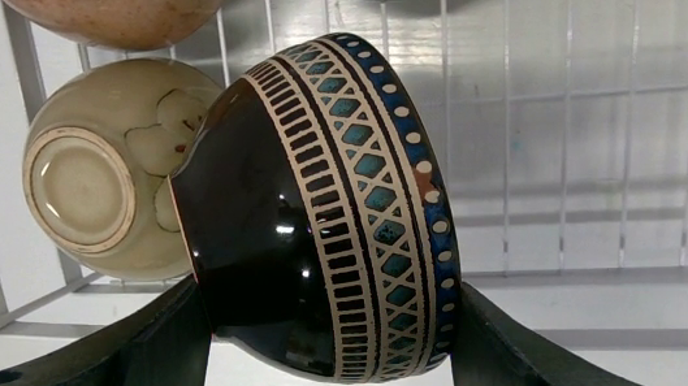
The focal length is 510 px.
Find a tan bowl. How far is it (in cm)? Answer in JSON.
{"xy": [115, 131], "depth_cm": 20.5}
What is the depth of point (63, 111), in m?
0.213
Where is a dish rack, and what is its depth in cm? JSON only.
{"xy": [588, 77], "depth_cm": 25.6}
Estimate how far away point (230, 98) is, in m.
0.138
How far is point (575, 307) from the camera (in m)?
0.289
